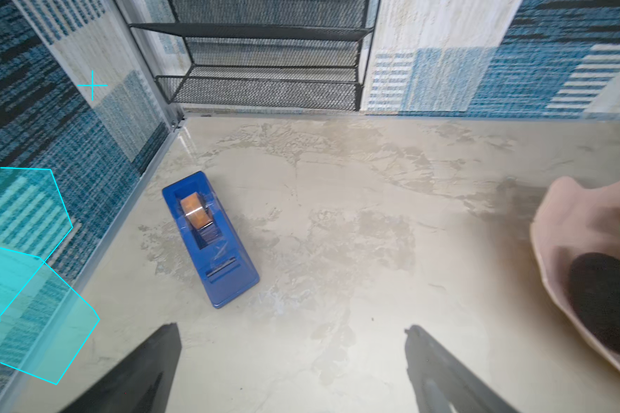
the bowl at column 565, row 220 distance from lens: 28.3 cm
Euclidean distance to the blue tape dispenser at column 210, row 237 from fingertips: 21.3 cm
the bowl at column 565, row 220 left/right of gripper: right
